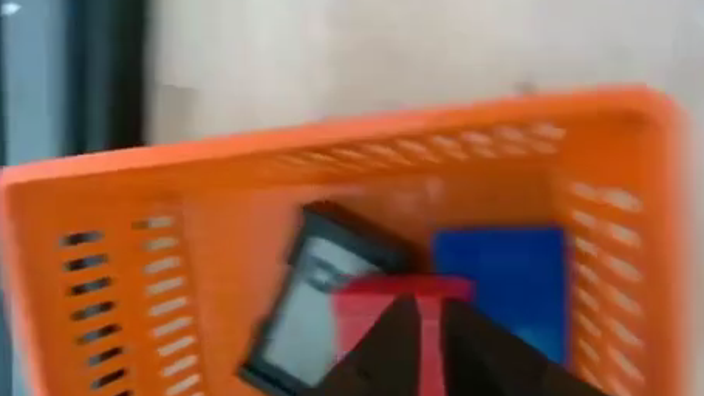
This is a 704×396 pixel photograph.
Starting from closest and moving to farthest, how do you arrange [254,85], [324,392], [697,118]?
[324,392] < [697,118] < [254,85]

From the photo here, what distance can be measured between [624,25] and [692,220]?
0.176 feet

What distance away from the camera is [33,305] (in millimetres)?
126

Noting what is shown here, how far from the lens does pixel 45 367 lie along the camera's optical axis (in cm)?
12.8

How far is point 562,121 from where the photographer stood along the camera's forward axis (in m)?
0.090

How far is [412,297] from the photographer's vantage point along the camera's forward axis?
0.105 meters

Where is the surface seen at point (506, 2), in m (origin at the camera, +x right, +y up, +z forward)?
(0.042, 0.053, 0.135)

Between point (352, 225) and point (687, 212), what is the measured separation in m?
0.090

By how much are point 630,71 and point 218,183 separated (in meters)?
0.115

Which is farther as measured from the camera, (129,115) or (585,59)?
(129,115)

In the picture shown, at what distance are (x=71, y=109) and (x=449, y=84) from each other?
0.116 meters

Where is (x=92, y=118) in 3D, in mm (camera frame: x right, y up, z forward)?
(-80, 24, 160)

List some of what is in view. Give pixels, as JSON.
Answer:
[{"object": "orange tray", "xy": [344, 152]}]

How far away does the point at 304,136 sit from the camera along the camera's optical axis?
0.319 ft

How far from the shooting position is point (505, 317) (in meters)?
0.128

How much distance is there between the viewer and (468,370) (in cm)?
8.0

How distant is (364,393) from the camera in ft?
0.207

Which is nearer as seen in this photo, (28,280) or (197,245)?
(28,280)
